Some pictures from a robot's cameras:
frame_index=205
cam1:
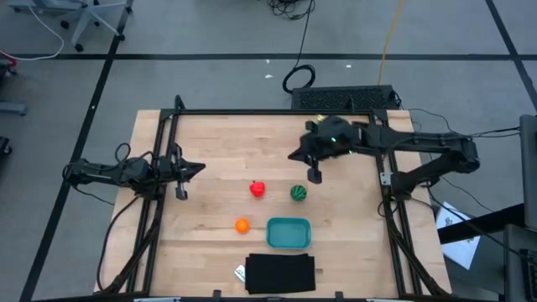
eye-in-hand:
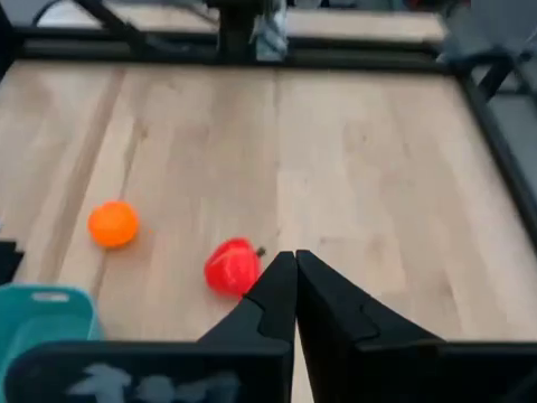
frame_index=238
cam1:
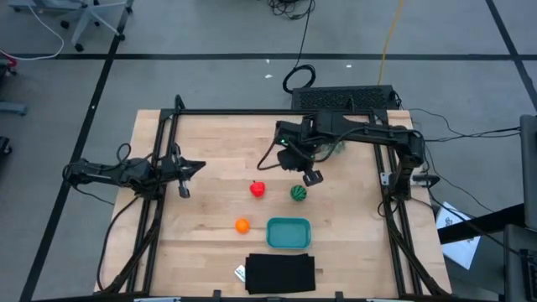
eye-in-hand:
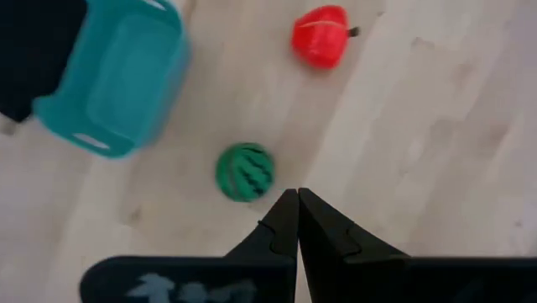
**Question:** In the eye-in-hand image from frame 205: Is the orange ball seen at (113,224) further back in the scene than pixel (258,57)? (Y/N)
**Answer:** N

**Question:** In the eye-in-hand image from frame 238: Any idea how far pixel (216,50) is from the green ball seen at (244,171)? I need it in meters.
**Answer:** 0.144

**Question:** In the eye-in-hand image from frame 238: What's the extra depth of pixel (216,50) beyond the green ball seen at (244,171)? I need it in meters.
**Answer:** 0.045

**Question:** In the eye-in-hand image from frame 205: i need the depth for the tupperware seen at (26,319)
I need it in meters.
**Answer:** 0.334

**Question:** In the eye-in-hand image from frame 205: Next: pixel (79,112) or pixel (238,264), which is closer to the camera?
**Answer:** pixel (238,264)

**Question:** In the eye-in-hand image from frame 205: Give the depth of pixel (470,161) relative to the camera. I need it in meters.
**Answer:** 0.503

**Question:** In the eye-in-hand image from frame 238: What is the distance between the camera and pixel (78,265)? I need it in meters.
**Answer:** 0.327

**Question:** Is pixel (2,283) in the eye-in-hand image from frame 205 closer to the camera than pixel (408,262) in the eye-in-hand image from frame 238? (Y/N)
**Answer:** N

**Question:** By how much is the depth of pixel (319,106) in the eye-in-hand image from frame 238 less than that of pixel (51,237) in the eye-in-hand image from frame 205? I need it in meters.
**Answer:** 0.086

